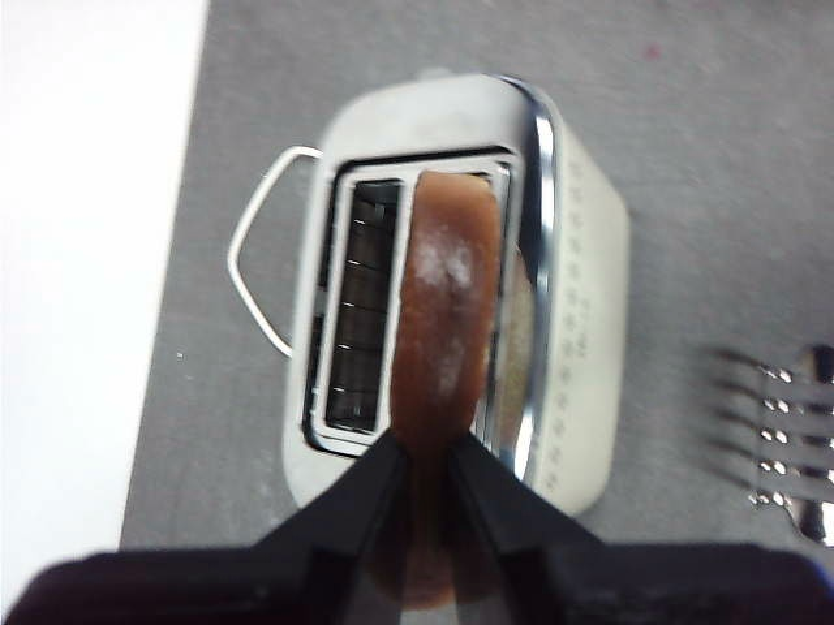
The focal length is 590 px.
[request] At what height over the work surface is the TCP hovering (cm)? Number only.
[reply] 34.2
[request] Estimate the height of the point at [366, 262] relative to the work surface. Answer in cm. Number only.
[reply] 16.5
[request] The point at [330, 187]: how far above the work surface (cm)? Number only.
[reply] 19.0
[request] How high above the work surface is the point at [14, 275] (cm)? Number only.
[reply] 17.0
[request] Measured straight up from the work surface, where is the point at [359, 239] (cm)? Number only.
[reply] 17.3
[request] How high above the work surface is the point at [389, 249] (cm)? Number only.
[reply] 14.6
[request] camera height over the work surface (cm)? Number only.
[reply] 45.1
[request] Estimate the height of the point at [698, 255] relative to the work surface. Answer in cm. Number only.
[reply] 0.0
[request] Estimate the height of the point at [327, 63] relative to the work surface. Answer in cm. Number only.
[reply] 0.0
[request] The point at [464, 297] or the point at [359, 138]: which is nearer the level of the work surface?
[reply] point at [359, 138]
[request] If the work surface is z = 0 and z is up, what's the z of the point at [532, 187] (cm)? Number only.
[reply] 18.6
